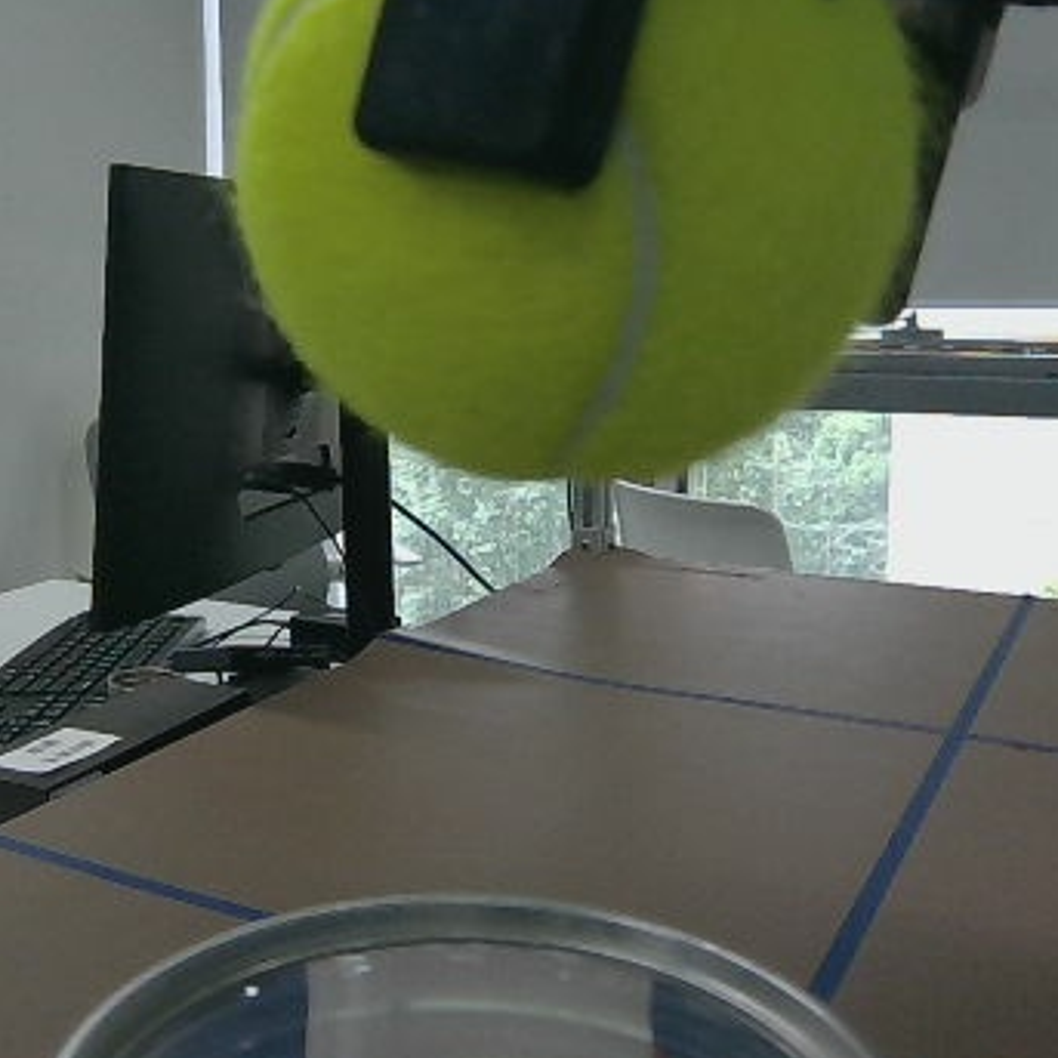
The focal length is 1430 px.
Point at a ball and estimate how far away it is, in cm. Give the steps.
Location: (609, 328)
Edges: (239, 185), (916, 141)
Apparent size = √((916 − 239)² + (185 − 141)²) = 678 px
Real size ≈ 6.1 cm
Distance from the camera = focal length × real size ÷ apparent size = 1430 × 6.1 ÷ 678 = 12.9 cm
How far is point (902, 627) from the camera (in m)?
1.100
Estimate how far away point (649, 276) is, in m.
0.121
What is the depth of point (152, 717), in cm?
100.4
